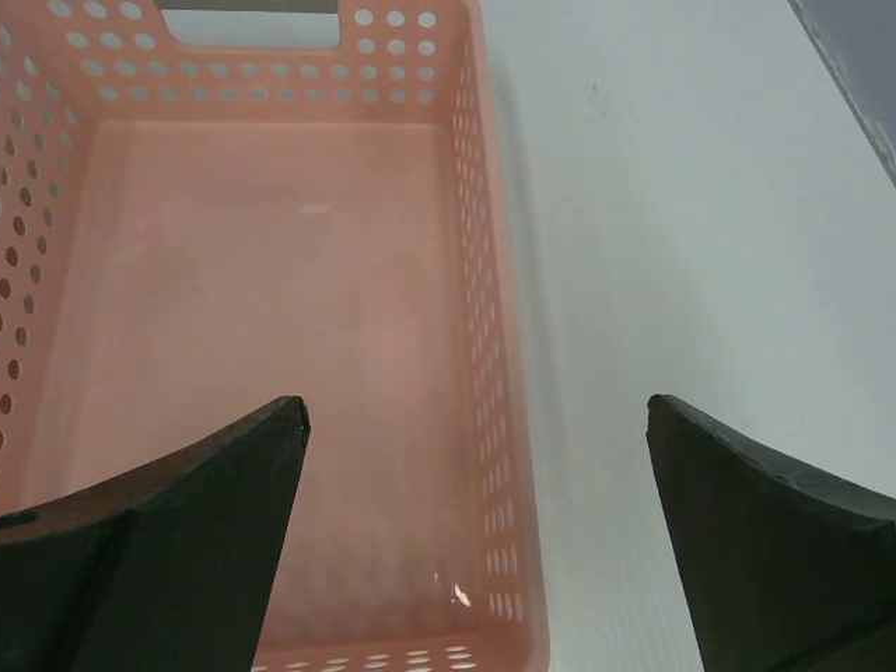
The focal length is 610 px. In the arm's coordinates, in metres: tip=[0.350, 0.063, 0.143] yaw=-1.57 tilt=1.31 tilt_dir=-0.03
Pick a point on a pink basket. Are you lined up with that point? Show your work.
Pink basket: at (237, 251)
Where the gripper would land if lowered vertically: (446, 496)
Gap right in the image ≈ -0.107 m
Gap up in the image ≈ 0.118 m
Image right, in the arm's axes = (cos(yaw), sin(yaw)) = (cos(-1.57), sin(-1.57)) = (0.001, -1.000)
Image up, in the arm's axes = (-sin(yaw), cos(yaw)) = (1.000, 0.001)
Move = gap right × image right + gap up × image up = -0.107 × (0.001, -1.000) + 0.118 × (1.000, 0.001) = (0.118, 0.107) m
Goal = tip + move = (0.350, 0.063) + (0.118, 0.107) = (0.468, 0.170) m
Distance to move = √(0.118² + 0.107²) = 0.159 m
Lined up (within 0.02 m)? 0.159 ≥ 0.02, so no
